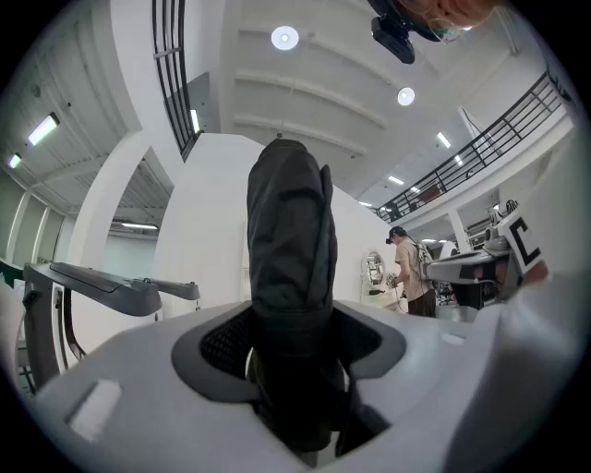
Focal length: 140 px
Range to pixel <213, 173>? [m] That's 1.848m.
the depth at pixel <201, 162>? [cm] Pixel <201, 162> sits about 186.4cm away.
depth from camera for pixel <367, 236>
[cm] Its depth is about 228.0cm.
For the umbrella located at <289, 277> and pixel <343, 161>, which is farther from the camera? Pixel <343, 161>, by depth.
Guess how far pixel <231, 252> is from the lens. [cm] Maybe 155.1cm.
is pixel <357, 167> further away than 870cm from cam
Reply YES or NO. NO
